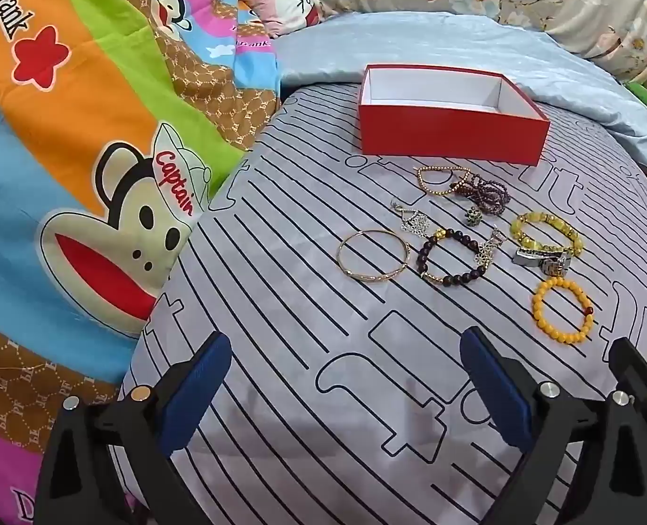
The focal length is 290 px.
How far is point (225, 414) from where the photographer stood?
0.176m

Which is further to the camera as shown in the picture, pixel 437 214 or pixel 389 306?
pixel 437 214

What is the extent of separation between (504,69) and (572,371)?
585 mm

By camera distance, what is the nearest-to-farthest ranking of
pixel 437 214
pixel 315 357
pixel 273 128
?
pixel 315 357, pixel 437 214, pixel 273 128

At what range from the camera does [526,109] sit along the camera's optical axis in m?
0.277

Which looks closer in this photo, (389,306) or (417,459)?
(417,459)

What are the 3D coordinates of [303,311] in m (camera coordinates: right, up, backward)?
(-0.015, -0.038, -0.219)

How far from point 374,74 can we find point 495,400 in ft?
1.528

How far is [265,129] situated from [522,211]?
0.369 meters

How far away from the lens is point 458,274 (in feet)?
0.690

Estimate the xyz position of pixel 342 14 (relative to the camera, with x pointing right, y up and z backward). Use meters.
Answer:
(0.060, 1.026, -0.878)

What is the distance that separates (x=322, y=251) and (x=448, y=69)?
36.5 cm

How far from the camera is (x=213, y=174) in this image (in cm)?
34.5

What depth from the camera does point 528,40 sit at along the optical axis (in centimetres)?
64.2

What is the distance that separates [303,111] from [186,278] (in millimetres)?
321

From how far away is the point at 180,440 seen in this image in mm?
67

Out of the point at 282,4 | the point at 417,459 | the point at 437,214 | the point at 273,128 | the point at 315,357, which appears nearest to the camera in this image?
the point at 417,459

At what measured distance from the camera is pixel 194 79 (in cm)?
37.3

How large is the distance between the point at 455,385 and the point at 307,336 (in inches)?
4.34

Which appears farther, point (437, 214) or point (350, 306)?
point (437, 214)

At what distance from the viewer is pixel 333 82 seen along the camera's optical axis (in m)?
0.487

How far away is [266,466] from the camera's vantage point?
0.495 feet

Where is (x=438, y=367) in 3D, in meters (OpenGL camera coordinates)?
(0.077, -0.072, -0.177)
